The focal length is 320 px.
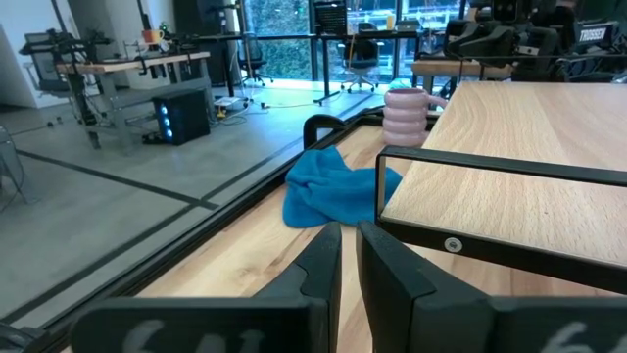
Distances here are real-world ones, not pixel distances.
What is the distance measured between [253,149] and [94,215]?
4.616ft

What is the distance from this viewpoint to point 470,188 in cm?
17.2

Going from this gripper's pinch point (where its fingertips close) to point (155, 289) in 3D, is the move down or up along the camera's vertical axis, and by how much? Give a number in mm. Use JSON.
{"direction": "down", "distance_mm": 91}

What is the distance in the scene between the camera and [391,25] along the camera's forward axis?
12.079ft

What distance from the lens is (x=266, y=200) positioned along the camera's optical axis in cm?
47.2

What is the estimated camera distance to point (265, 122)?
12.714ft

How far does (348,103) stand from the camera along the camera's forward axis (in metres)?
4.371

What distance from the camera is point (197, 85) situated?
3.499 meters

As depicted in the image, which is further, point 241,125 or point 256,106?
point 256,106

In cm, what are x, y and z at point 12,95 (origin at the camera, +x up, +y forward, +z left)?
(126.8, 472.8, 457.6)

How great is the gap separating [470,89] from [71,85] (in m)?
3.945

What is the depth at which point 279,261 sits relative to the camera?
34.9 cm

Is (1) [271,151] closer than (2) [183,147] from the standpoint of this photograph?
Yes

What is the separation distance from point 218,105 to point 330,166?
3.715m

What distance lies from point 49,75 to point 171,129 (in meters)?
1.645

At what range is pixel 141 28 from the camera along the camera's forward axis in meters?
3.711

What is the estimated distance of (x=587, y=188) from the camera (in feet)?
0.541

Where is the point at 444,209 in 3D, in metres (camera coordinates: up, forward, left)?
(-0.014, 0.156, -0.063)

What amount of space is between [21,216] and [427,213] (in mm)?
3005

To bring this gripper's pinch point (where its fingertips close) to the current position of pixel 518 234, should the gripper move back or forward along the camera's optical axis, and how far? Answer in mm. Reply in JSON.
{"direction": "forward", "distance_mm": 26}

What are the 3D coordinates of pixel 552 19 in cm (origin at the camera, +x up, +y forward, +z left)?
(25.2, 49.2, -37.0)

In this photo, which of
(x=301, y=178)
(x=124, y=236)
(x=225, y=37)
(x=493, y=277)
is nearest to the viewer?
(x=493, y=277)

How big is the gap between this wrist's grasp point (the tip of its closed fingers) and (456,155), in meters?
0.061

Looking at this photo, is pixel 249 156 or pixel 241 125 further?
pixel 241 125

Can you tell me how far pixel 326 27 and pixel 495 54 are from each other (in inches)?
145.08

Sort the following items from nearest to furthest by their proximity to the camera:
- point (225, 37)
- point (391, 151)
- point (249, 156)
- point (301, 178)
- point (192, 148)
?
point (391, 151)
point (301, 178)
point (249, 156)
point (192, 148)
point (225, 37)

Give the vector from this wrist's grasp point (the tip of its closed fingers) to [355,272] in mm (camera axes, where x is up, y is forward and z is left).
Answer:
(-76, 218, -30)
